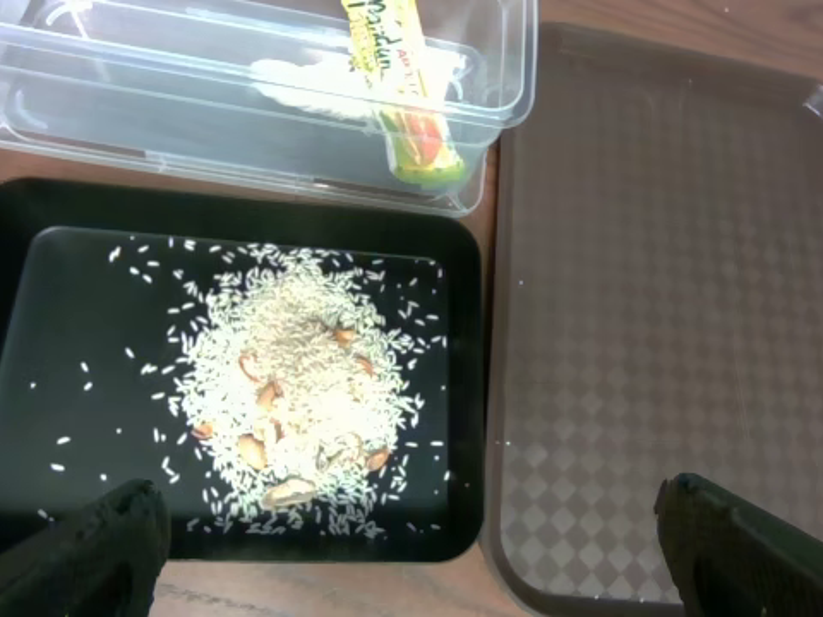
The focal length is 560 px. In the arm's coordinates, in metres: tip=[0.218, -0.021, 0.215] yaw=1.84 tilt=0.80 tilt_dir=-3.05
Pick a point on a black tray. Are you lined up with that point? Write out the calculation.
Black tray: at (48, 307)
Spot straight below the gripper: (333, 502)
Gap right in the picture ~ -0.164 m
Gap up in the picture ~ 0.101 m
Picture right, in the arm's axes = (cos(yaw), sin(yaw)) = (cos(1.84), sin(1.84)) = (-0.266, 0.964)
Picture up, in the arm's axes = (-sin(yaw), cos(yaw)) = (-0.964, -0.266)
Move = gap right * picture right + gap up * picture up = -0.164 * (-0.266, 0.964) + 0.101 * (-0.964, -0.266) = (-0.054, -0.185) m
Goal = tip + move = (0.218, -0.021) + (-0.054, -0.185) = (0.164, -0.206) m
Distance to move = sqrt((-0.054)**2 + (-0.185)**2) = 0.193 m
Lined up (within 0.02 m)? 0.193 >= 0.02, so no
